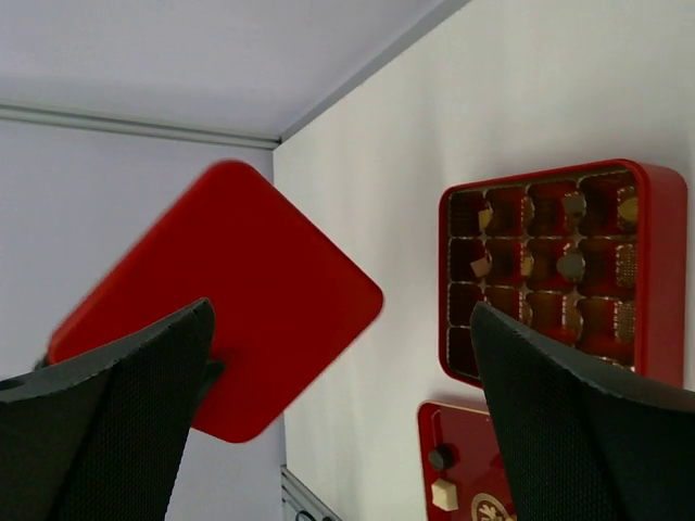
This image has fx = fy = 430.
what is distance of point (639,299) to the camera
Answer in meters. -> The depth is 0.263 m.
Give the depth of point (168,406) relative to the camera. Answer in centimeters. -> Approximately 11.2 cm.
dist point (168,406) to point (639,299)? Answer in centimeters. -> roughly 27.5 cm
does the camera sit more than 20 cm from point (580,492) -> no
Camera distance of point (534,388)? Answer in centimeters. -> 10.0 cm.
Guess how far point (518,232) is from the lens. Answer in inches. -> It's roughly 14.2 in from the lens.
